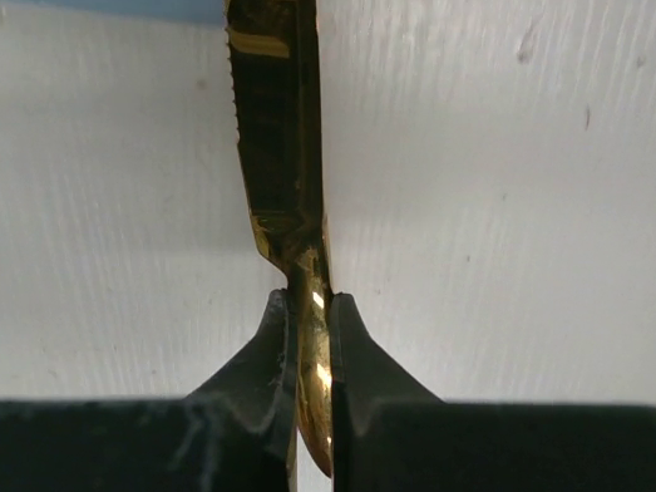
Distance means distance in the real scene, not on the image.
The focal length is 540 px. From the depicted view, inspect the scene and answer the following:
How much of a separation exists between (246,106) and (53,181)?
77mm

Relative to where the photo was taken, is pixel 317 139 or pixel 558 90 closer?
pixel 317 139

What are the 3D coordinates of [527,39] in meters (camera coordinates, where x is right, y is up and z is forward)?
(0.056, 0.058, 0.152)

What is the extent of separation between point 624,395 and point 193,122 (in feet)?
0.643

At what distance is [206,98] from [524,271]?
120 millimetres

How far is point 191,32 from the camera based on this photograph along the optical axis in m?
0.144

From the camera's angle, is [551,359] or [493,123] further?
[551,359]

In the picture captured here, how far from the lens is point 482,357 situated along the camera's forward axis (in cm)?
20.3

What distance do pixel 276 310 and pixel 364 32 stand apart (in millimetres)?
80

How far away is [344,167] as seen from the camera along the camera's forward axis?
165mm

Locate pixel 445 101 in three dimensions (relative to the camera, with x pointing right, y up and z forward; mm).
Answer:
(35, 43, 158)

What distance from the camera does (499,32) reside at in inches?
5.93

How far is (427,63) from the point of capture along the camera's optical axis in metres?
0.153

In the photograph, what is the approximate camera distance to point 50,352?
0.187 metres

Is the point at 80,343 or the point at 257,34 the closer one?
the point at 257,34

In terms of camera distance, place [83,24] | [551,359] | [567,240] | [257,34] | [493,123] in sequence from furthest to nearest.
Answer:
[551,359] → [567,240] → [493,123] → [83,24] → [257,34]

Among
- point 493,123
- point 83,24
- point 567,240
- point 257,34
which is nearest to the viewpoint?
point 257,34

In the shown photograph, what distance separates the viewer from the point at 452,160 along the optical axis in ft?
0.548

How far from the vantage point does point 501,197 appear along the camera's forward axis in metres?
0.174

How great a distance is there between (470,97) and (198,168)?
83 millimetres

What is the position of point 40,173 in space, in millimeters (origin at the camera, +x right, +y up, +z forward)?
(-85, 21, 158)

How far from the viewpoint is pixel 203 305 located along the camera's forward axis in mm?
183
